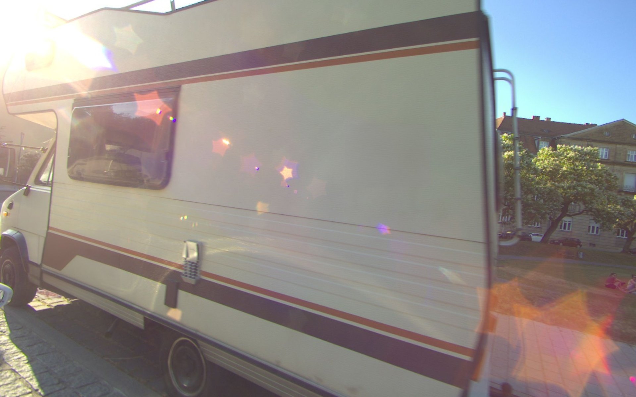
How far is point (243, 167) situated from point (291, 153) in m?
0.31

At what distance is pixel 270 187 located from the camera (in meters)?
1.61

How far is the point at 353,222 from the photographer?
1491mm

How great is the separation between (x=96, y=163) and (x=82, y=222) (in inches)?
20.0

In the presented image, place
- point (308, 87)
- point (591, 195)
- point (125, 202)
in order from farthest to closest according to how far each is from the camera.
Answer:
1. point (591, 195)
2. point (125, 202)
3. point (308, 87)

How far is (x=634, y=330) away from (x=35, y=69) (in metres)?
8.26

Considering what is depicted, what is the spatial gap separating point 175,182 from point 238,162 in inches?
20.5

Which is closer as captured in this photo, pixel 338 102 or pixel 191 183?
pixel 338 102

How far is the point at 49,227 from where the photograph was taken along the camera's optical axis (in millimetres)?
2874

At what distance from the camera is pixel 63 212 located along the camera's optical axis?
2754 millimetres

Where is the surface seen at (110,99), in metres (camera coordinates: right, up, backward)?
(-1.53, 0.76, -2.39)

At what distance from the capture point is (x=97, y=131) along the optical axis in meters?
2.74

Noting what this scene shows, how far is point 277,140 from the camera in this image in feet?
5.16

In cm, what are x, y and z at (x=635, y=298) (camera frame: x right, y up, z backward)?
(1322, -369, -1368)

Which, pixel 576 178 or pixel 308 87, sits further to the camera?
pixel 576 178

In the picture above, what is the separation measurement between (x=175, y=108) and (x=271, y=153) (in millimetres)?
909

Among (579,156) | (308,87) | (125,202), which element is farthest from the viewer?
(579,156)

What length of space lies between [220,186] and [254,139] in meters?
0.36

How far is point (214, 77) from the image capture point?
6.30 ft

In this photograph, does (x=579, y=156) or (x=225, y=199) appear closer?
(x=225, y=199)

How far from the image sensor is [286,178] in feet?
5.06

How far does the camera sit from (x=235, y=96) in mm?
1851

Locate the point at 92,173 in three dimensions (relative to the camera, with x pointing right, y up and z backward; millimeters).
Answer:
(-1916, 278, -2757)
